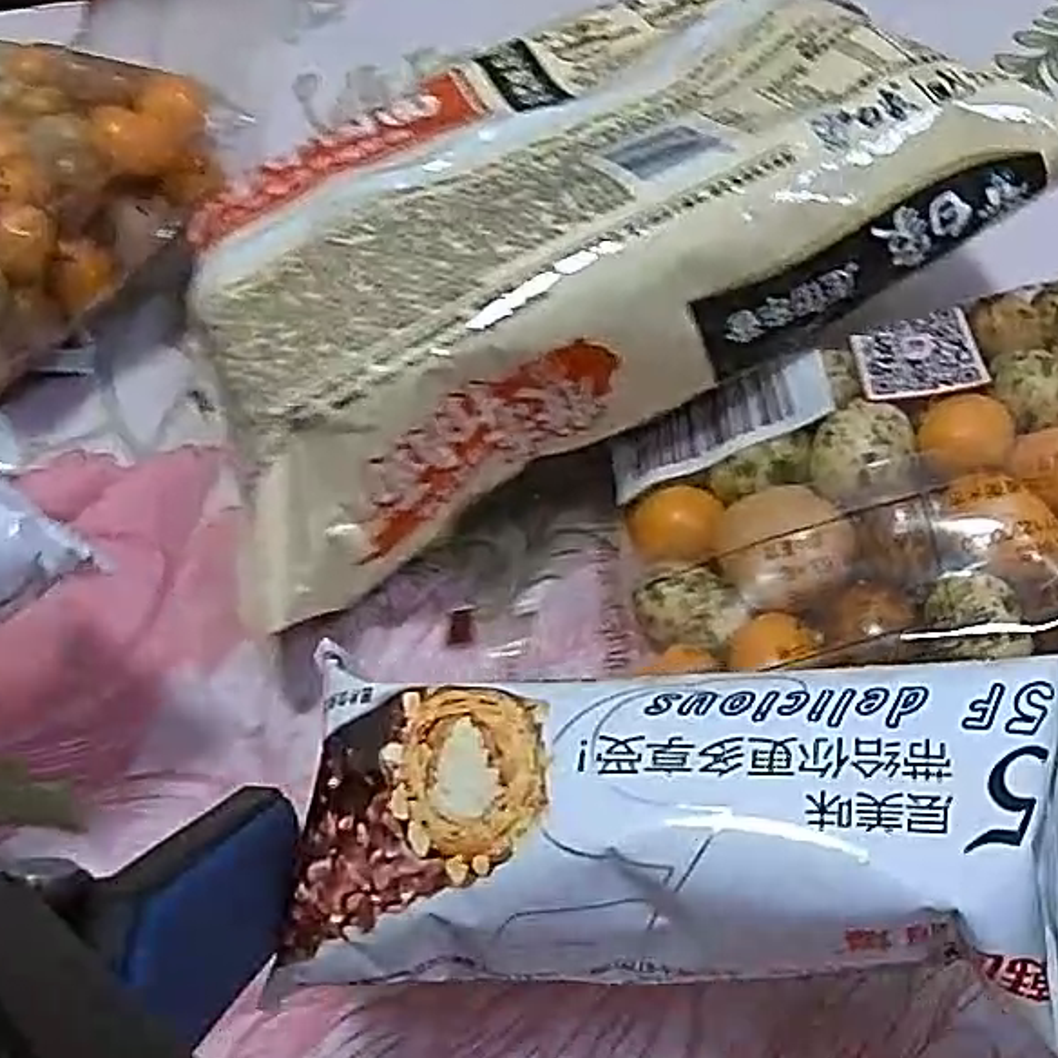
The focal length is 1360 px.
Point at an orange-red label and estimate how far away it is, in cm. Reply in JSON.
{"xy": [502, 419], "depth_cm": 20.3}
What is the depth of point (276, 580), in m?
0.20
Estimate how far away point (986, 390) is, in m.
0.21
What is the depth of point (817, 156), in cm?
20.2
